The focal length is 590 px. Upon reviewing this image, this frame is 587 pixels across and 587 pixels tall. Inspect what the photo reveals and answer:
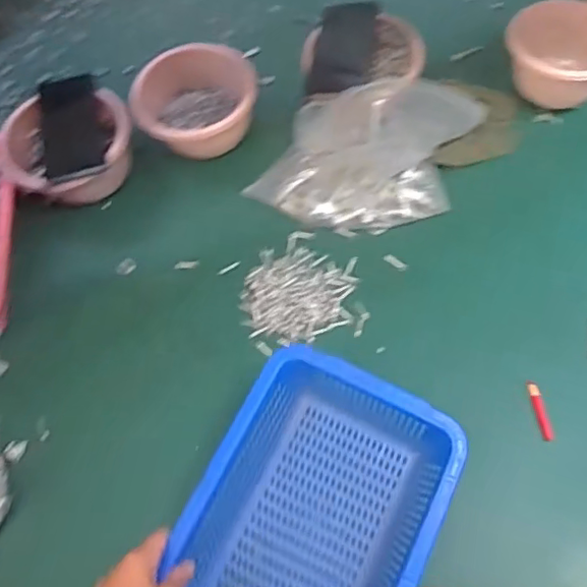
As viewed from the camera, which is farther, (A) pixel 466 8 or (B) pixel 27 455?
(A) pixel 466 8

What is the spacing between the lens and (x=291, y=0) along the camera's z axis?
36.12 inches

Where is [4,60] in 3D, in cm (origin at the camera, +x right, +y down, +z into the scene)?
(-42.6, -35.3, 92.2)

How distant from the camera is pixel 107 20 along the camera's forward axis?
0.935 m

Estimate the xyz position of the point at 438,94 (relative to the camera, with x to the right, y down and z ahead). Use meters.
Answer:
(0.179, -0.245, 0.689)

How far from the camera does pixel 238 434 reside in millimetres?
541

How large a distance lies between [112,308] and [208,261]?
12.1cm

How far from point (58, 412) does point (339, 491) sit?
0.319m

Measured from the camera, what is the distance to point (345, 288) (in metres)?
0.695

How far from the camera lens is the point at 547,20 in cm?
70.0

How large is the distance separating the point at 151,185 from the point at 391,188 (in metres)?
0.314

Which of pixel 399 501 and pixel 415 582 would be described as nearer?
pixel 415 582

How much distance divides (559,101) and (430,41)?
0.262m

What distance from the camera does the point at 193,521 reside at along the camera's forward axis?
52.2 cm

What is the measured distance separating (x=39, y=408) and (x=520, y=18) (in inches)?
29.17

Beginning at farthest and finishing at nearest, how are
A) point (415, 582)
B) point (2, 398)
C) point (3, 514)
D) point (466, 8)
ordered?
1. point (466, 8)
2. point (2, 398)
3. point (3, 514)
4. point (415, 582)

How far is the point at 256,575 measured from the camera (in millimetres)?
577

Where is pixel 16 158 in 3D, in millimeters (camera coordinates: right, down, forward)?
(-326, -166, 747)

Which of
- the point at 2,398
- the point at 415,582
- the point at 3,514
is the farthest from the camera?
the point at 2,398

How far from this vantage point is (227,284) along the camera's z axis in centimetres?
72.5

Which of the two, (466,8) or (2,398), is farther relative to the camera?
(466,8)

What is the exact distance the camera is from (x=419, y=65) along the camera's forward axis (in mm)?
717

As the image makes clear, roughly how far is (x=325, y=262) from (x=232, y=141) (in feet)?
0.680
